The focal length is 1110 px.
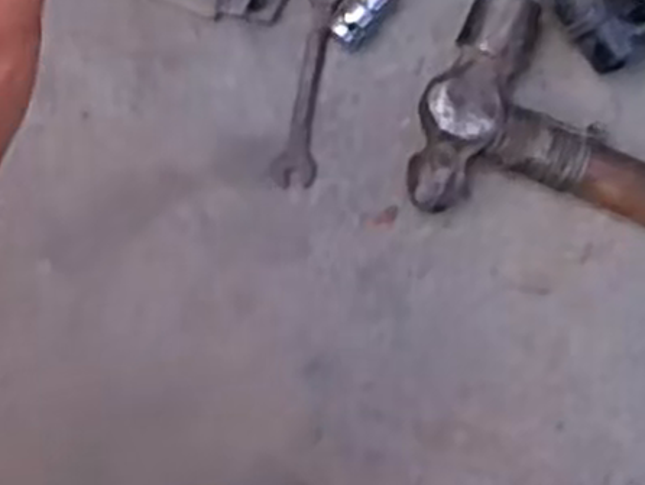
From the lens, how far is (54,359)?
0.637 meters

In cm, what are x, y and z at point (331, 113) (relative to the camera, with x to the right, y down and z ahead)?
(0.6, -7.2, 62.4)

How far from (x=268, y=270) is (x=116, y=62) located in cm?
14.2

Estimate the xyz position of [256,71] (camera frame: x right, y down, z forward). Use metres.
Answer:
(-0.036, -0.095, 0.624)

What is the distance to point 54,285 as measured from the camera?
637mm

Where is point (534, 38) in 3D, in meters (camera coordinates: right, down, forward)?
(0.118, -0.114, 0.609)

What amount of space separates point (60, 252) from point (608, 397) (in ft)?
1.056

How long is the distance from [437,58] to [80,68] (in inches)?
7.84

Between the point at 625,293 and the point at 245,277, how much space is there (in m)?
0.217

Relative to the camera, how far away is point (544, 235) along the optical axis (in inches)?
24.71

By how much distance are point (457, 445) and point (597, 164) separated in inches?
7.05

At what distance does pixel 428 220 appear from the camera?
62.2 cm

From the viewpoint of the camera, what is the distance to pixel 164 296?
2.083 feet

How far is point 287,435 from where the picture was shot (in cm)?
63.2

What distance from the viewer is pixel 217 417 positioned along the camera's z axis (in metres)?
0.634

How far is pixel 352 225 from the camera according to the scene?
2.049ft

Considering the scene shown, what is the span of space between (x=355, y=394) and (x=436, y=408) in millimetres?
47

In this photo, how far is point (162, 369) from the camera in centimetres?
63.6
